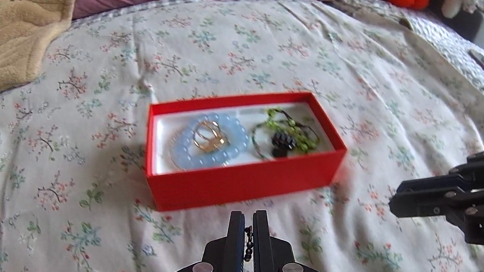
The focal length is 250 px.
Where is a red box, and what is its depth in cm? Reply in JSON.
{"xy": [181, 189], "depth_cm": 20.9}
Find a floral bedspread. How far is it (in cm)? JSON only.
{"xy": [67, 224], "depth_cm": 19.8}
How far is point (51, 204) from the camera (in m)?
0.21
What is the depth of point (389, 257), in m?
0.21
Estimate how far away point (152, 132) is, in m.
0.24
